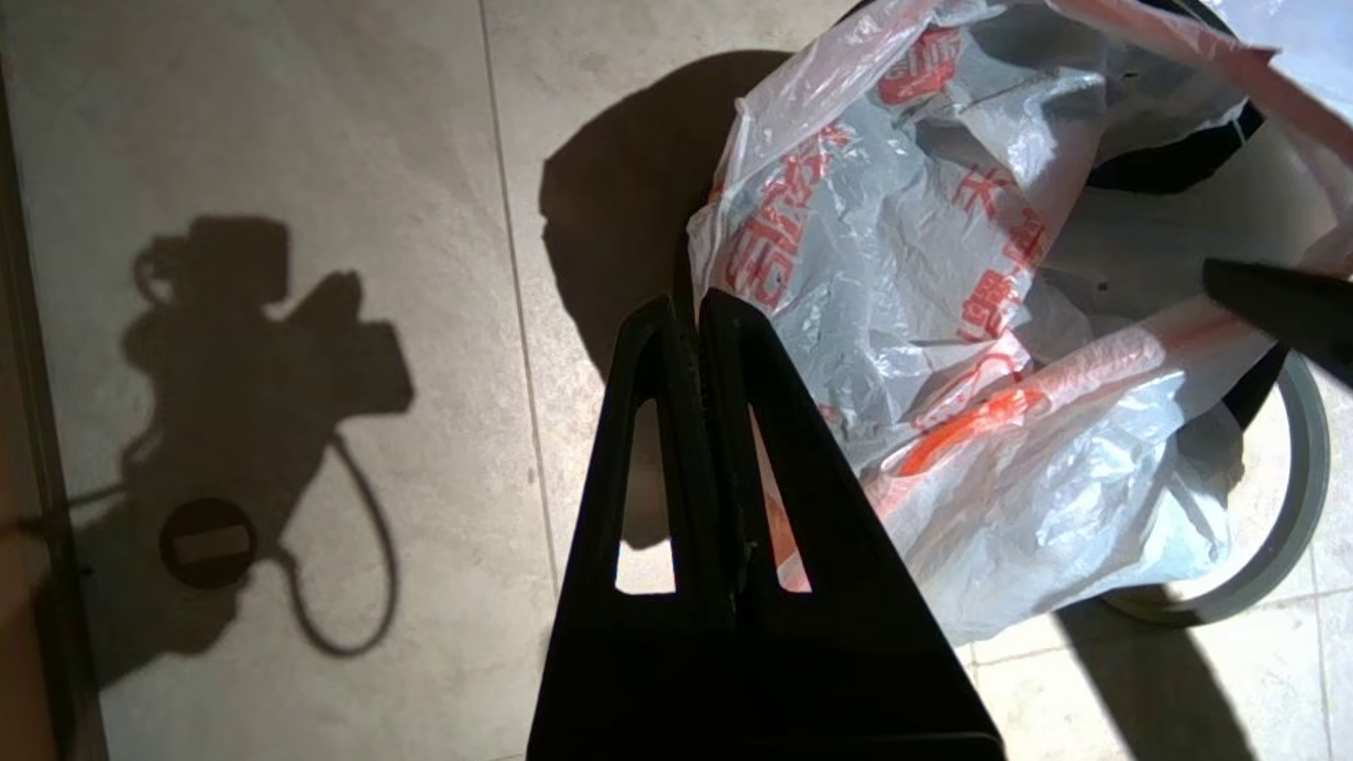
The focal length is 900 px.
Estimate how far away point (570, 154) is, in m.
0.604
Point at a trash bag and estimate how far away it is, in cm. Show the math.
Location: (950, 390)
Edges: (874, 2), (1228, 485)
Apparent size = √((1228 − 874)² + (485 − 2)²) = 599 px
True size ≈ 24.1 cm
Distance from the camera = focal length × true size ÷ apparent size = 900 × 24.1 ÷ 599 = 36.2 cm
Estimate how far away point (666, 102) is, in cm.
61.3
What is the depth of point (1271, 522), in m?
0.703
